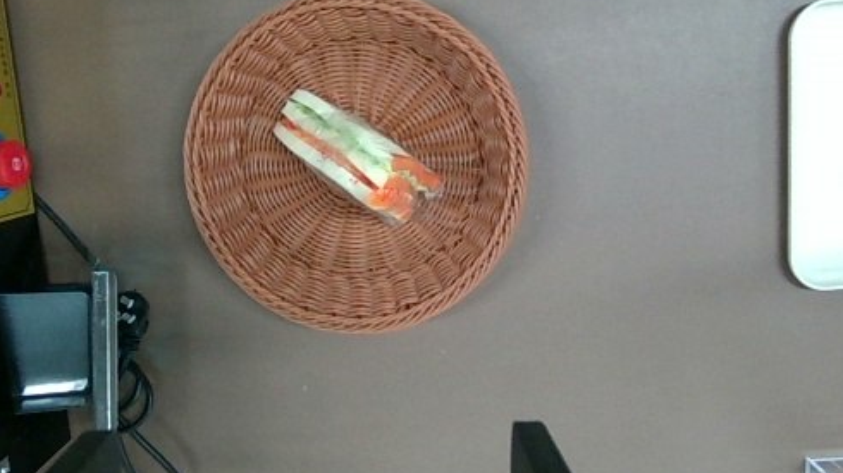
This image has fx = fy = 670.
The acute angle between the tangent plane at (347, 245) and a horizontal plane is 0 degrees.
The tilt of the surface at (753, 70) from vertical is 90 degrees.
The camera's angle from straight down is 11 degrees.
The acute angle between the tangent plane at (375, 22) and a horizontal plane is 60 degrees.
